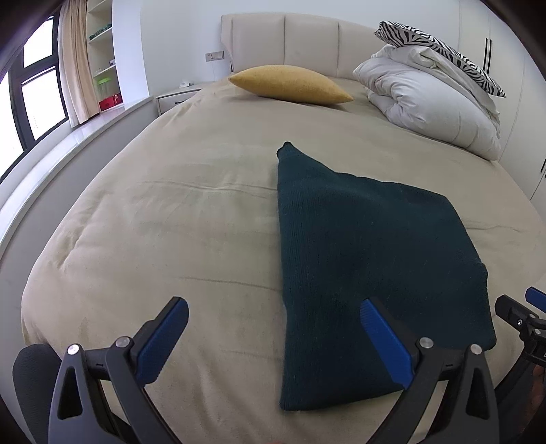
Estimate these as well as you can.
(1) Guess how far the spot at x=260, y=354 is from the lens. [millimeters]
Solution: Approx. 135 millimeters
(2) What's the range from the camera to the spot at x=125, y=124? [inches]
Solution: Approx. 43.7 inches
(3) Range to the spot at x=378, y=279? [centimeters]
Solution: Approx. 16.5 centimeters
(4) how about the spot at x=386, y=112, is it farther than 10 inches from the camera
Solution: Yes
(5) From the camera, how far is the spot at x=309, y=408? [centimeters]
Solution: Approx. 10.4 centimeters
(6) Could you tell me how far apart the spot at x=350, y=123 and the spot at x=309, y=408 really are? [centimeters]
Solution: Approx. 60.8 centimeters
